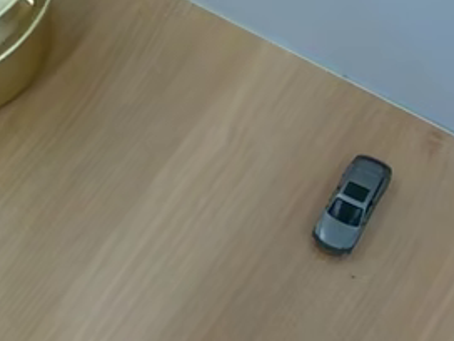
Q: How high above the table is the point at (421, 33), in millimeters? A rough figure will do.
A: 73 mm
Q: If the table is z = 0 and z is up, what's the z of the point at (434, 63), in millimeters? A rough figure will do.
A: 55 mm
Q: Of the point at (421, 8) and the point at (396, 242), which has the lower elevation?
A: The point at (396, 242)
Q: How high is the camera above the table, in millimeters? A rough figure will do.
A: 383 mm
